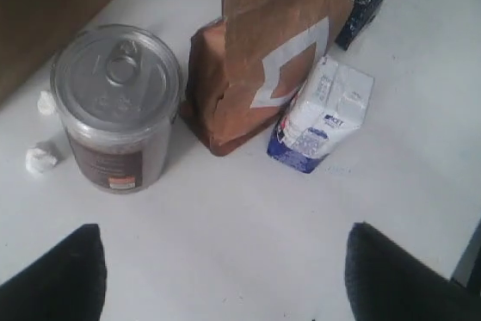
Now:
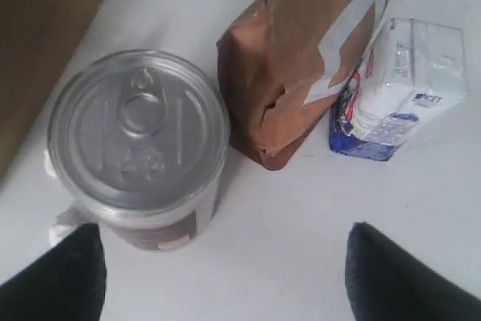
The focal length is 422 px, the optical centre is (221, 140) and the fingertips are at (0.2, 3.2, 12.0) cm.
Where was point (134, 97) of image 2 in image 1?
[120, 58]
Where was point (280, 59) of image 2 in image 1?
[228, 59]
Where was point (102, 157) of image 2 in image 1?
[86, 91]
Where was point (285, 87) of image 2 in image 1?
[229, 82]
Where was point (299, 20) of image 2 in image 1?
[249, 35]
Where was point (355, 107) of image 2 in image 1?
[287, 118]
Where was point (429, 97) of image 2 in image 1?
[335, 119]
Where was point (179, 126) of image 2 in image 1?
[146, 86]
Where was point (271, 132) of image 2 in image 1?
[221, 123]
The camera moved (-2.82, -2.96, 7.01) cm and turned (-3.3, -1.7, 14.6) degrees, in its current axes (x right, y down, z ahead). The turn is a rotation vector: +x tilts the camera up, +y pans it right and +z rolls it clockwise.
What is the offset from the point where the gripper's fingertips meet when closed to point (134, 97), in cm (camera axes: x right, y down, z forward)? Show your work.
Match in image 1: (120, 58)
Lens distortion: small
Corrected for the turn = (120, 58) rotated by (3.3, 1.7, -14.6) degrees = (111, 60)
Shift in y = 60 - 97 = -37 px
Pixels from centre = 60 - 140 = -80 px
Depth = (focal length × move down - pixels from centre × move ahead) / shift = (422 × (-2.96) - (-80) × 7.01) / (-37) = (-1249.12 - (-560.8)) / (-37) = -688.32 / (-37) = 18.6 cm
Right of the camera = (x - centre x) × depth / focal length = (134 - 221) × 18.6 / 422 = -3.8 cm
Down from the camera = (y - centre y) × depth / focal length = (97 - 140) × 18.6 / 422 = -1.9 cm
From the fingertips = (right, down, depth) - fingertips = (-3.8, -1.9, 18.6) - (0.2, 3.2, 12.0) = (-4.0, -5.1, 6.6) cm
If I closed now, would that point be between the fingertips? no
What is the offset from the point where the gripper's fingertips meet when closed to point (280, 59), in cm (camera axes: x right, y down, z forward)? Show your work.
Match in image 1: (228, 59)
Lens distortion: small
Corrected for the turn = (228, 59) rotated by (3.3, 1.7, -14.6) degrees = (217, 33)
Shift in x = 217 - 280 = -63 px
Pixels from centre = 217 - 221 = -4 px
Depth = (focal length × move right - pixels from centre × move ahead) / shift = (422 × (-2.82) - (-4) × 7.01) / (-63) = (-1190.04 - (-28.04)) / (-63) = -1162 / (-63) = 18.4 cm
Right of the camera = (x - centre x) × depth / focal length = (280 - 221) × 18.4 / 422 = 2.6 cm
Down from the camera = (y - centre y) × depth / focal length = (59 - 140) × 18.4 / 422 = -3.5 cm
From the fingertips = (right, down, depth) - fingertips = (2.6, -3.5, 18.4) - (0.2, 3.2, 12.0) = (2.4, -6.7, 6.4) cm
If I closed now, would that point be between the fingertips? no
